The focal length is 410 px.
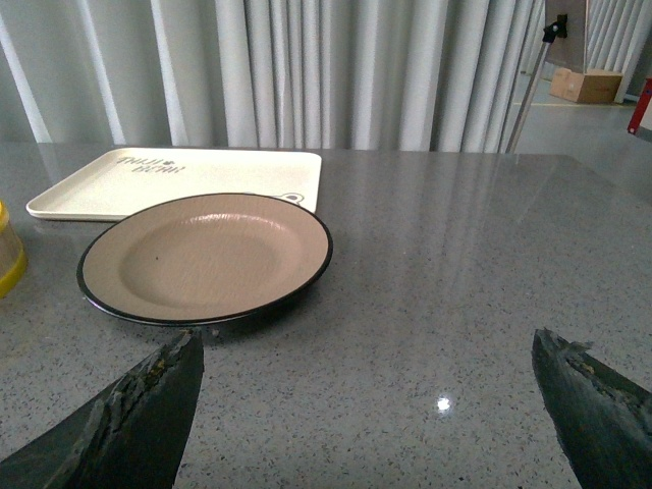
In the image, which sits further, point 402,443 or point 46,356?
point 46,356

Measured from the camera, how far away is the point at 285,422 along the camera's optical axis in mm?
271

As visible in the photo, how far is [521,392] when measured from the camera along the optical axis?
29.7 centimetres

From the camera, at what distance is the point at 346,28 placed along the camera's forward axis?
71.2 cm

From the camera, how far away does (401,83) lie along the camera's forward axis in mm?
767

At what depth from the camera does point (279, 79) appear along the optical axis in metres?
0.736

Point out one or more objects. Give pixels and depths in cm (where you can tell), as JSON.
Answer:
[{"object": "empty cream tray", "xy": [174, 178], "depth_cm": 64.4}, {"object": "cardboard box", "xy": [583, 84]}, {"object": "beige plate", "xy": [205, 258], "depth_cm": 41.7}]

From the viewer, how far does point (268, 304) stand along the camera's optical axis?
0.998 ft

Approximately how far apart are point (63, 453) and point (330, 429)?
9.02 inches

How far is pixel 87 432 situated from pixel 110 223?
1.691ft

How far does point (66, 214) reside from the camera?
0.513m

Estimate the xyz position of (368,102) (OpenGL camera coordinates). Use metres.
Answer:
(0.079, 0.277, -0.762)

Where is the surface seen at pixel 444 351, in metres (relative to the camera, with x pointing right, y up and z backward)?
(0.097, -0.084, -0.331)

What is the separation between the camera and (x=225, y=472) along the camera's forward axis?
24.1cm

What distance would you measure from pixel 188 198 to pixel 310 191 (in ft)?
0.646

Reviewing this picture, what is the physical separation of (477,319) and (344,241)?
181 mm

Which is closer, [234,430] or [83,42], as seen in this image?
[234,430]

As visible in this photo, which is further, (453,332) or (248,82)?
(248,82)
